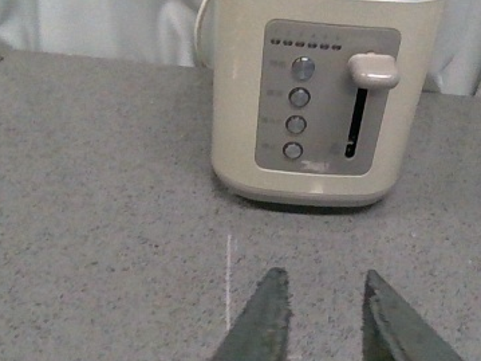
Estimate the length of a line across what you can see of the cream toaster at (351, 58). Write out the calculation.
Physical size ≈ 14.2 cm
Edge pixels: (215, 48), (427, 64)
Size in the image = √((427 - 215)² + (64 - 48)²) = 213 px
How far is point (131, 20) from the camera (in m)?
0.617
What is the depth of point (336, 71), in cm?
34.7
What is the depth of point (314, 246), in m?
0.401
